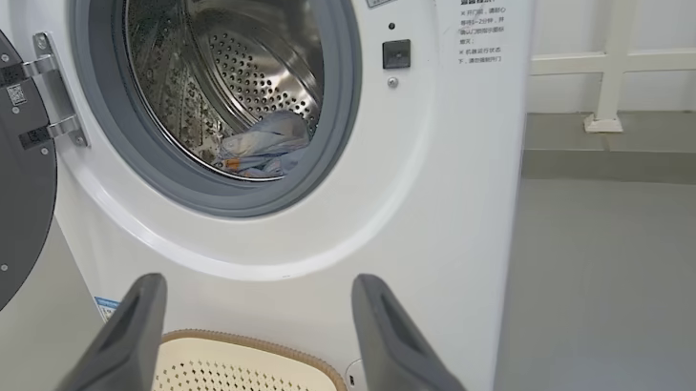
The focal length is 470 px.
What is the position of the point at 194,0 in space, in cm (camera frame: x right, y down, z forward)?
(-24.7, -31.9, 73.5)

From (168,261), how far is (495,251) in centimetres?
37.4

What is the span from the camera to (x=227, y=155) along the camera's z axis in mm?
643

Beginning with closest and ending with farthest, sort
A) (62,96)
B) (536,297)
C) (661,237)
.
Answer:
(62,96) < (536,297) < (661,237)

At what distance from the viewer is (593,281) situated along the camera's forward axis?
0.843 meters

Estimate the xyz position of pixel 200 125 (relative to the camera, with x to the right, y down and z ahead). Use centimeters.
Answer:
(-22.4, -10.7, 69.0)

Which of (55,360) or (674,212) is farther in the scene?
(674,212)

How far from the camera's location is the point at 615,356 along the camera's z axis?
0.694 meters

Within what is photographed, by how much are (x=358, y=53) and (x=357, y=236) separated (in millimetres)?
175

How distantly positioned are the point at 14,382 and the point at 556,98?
1.276 metres

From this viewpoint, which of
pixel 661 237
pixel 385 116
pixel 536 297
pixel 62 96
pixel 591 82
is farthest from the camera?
pixel 591 82

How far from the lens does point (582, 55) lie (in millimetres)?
1108

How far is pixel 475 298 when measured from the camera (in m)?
0.460

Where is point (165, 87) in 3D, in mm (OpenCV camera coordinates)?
(-280, -169, 691)

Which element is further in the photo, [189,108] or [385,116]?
[189,108]

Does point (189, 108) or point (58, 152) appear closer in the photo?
point (58, 152)

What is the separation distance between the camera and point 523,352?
0.704 m

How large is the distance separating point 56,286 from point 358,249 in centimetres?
77.8

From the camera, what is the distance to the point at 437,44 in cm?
37.0

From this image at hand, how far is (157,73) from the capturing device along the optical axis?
674 mm

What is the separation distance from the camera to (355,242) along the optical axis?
474 mm

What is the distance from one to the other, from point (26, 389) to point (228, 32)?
68.3 centimetres

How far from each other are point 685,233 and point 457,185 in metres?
0.744
